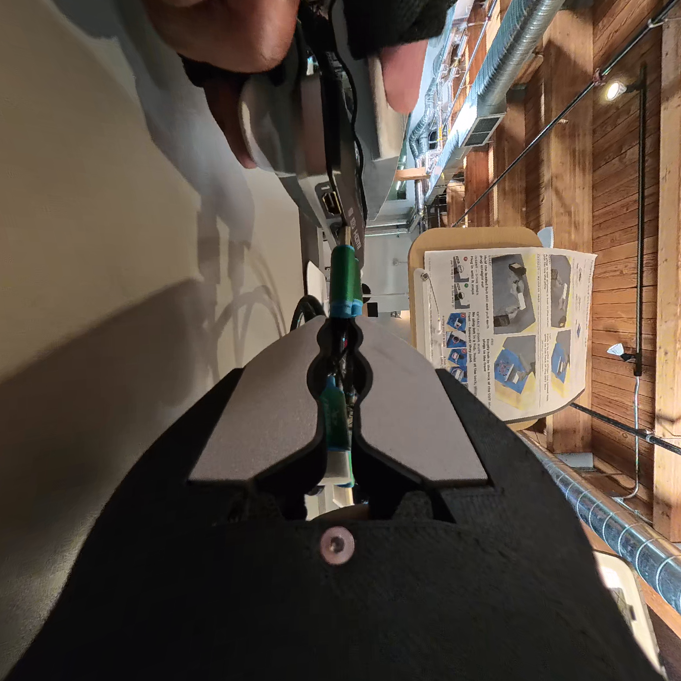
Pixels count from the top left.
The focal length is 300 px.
**Question:** does the pale tabletop @ <101, 251> sit further than 40 mm away from the lens
**Answer:** Yes

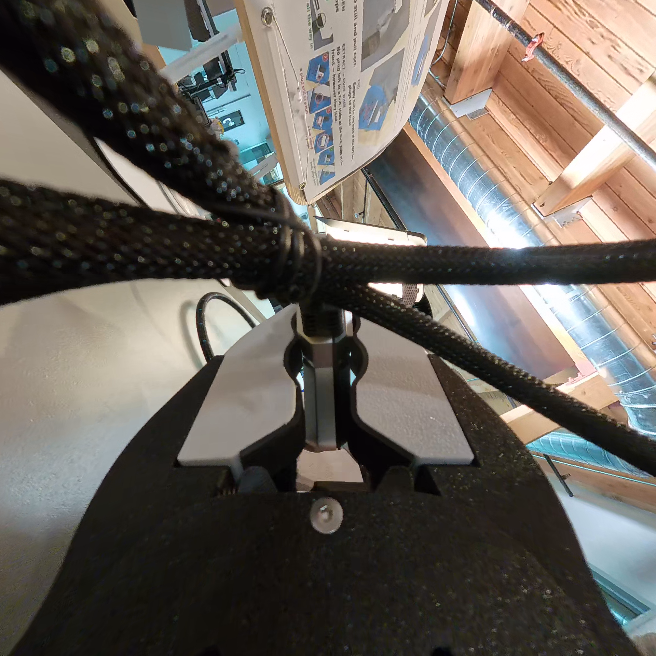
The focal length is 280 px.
**Question:** does the grey hex-bodied plug @ <319, 397> sit further than 200 mm away from the lens
**Answer:** No

